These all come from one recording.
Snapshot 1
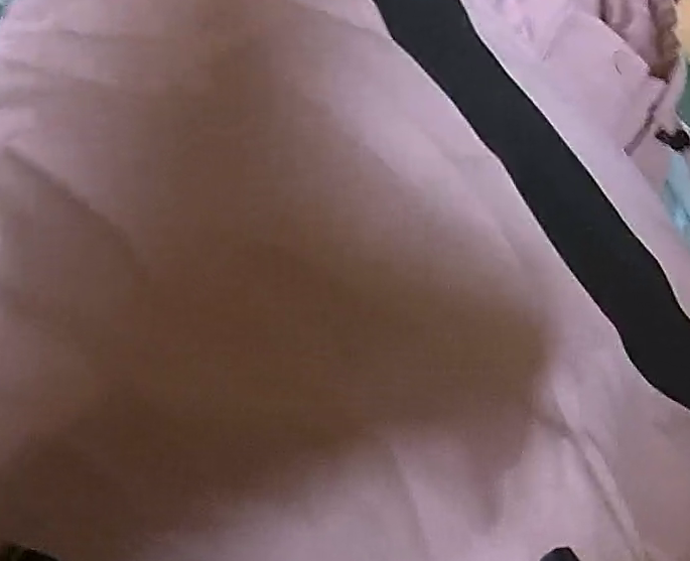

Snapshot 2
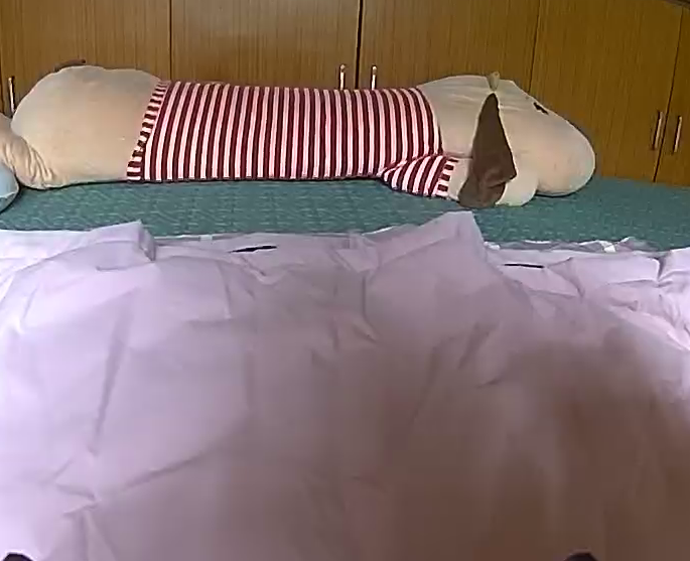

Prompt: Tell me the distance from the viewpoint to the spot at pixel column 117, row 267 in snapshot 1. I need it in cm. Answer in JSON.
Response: {"estimate_cm": 10.6}

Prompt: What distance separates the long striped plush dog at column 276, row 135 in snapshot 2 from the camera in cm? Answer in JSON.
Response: {"estimate_cm": 105.3}

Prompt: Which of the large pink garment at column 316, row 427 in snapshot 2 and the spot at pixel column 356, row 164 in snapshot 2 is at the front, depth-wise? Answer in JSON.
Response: {"estimate": "large pink garment at column 316, row 427 in snapshot 2"}

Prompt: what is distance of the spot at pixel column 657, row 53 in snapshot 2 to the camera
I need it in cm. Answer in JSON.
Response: {"estimate_cm": 130.3}

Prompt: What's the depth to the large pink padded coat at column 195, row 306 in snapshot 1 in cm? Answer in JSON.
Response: {"estimate_cm": 11.1}

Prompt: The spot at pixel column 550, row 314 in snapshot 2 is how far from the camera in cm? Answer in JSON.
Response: {"estimate_cm": 37.7}

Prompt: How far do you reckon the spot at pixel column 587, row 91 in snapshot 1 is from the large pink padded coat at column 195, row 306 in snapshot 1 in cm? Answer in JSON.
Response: {"estimate_cm": 30.3}

